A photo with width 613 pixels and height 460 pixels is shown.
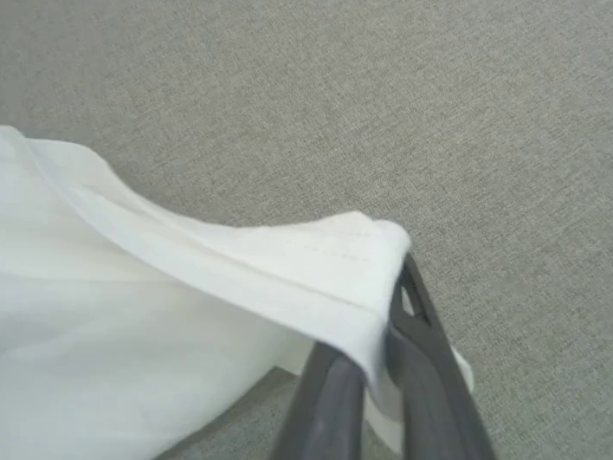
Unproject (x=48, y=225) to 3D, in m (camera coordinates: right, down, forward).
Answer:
(-0.109, -0.002, 0.199)

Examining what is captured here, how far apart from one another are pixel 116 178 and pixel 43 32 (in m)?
0.14

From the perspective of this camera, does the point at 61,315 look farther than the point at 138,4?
No

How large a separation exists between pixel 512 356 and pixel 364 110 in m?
0.12

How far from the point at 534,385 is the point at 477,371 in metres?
0.02

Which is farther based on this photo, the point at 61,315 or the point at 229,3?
the point at 229,3

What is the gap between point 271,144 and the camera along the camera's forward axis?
19.3 centimetres

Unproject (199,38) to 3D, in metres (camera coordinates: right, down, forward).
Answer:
(-0.054, -0.099, 0.227)

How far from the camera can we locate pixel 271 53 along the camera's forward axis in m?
0.21

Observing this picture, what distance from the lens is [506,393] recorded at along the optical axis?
0.14 metres

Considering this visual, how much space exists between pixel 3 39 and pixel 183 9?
4.68 inches

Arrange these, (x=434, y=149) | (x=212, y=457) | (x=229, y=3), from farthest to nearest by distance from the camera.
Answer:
1. (x=229, y=3)
2. (x=434, y=149)
3. (x=212, y=457)

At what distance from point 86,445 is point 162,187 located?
101mm

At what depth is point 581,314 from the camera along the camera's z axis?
0.14m

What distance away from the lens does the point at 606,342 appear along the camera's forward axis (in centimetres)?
13.5

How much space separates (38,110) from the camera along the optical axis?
0.23 metres

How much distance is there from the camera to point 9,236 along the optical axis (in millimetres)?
200

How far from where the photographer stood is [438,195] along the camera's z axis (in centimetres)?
16.8

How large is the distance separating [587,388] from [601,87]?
126 mm

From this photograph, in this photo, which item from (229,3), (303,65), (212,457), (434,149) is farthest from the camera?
(229,3)

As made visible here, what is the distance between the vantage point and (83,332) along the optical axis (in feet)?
0.60

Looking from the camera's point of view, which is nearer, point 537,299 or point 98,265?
point 537,299

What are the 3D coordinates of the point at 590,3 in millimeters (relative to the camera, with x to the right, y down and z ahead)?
(137, -109, 186)
